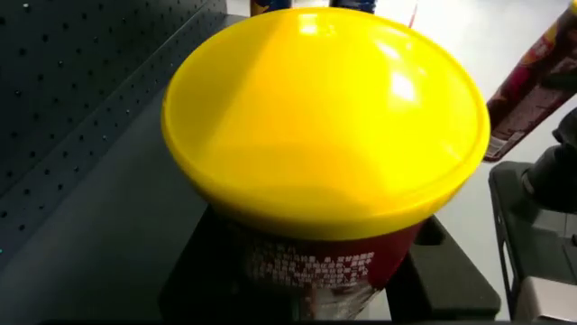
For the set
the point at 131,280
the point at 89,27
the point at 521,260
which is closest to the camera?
the point at 131,280

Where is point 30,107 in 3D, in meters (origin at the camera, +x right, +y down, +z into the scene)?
(-0.235, -0.054, 0.266)

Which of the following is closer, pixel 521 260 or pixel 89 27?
pixel 89 27

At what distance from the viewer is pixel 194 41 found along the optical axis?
0.519 metres

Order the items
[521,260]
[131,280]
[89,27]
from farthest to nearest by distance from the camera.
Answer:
[521,260]
[89,27]
[131,280]

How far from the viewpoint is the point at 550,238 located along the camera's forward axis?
420 millimetres

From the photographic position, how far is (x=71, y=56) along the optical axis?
29.8 centimetres

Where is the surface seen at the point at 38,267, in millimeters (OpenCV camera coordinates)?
(-228, 91, 266)

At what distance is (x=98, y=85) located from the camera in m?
0.337

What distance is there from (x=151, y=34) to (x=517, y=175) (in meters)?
0.614

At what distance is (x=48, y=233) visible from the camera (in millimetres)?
287

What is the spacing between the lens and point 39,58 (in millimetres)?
267

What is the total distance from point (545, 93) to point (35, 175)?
0.555 metres

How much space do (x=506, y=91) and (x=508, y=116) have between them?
0.033 m

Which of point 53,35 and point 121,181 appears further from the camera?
point 121,181

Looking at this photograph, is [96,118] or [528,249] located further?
[528,249]

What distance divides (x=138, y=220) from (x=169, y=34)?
30.1cm

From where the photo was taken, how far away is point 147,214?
0.303 m

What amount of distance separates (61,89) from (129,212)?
0.139 meters

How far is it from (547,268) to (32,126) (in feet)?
2.002

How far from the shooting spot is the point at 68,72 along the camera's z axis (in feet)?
0.973

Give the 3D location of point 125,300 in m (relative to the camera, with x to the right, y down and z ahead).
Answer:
(-0.139, 0.113, 0.250)

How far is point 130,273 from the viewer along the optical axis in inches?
10.41
